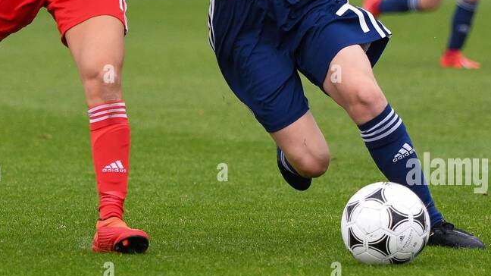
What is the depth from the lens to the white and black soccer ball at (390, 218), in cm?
522.7
